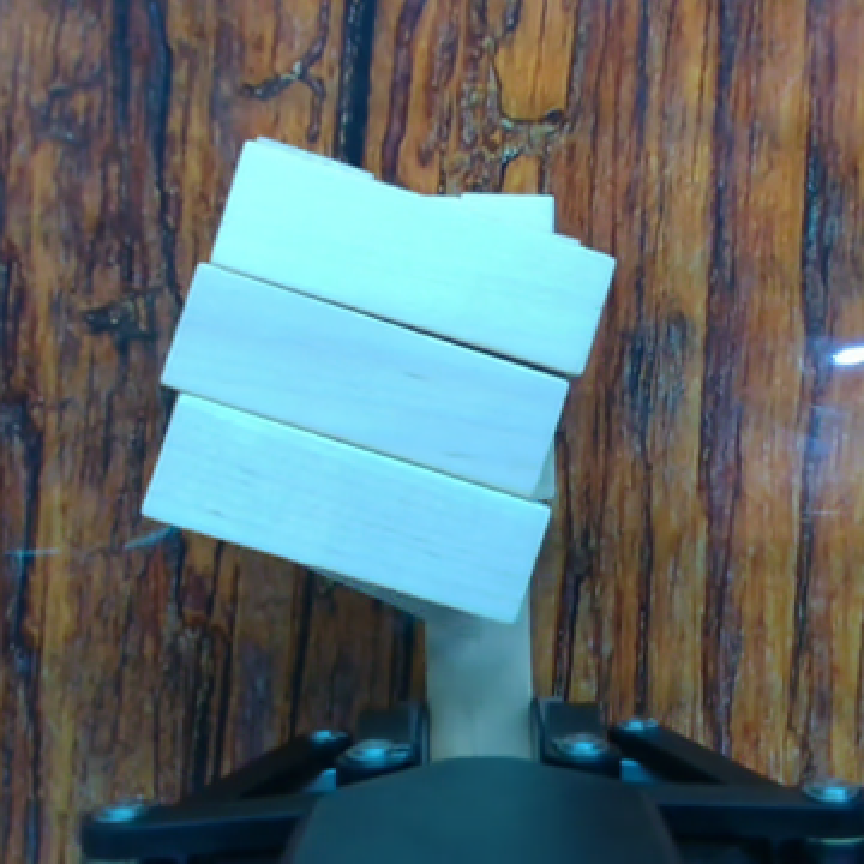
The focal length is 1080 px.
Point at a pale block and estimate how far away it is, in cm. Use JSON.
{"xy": [279, 356], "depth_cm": 20.9}
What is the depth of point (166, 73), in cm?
29.2
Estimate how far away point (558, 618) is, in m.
0.303
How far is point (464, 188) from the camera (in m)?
0.299
